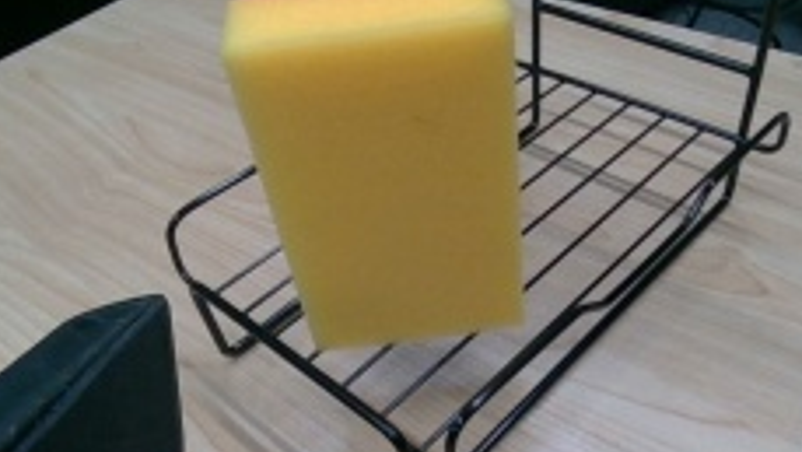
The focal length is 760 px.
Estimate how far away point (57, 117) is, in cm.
45.4
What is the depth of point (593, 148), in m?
0.368
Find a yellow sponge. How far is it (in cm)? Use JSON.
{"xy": [369, 57], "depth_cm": 17.8}
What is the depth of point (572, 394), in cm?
27.2
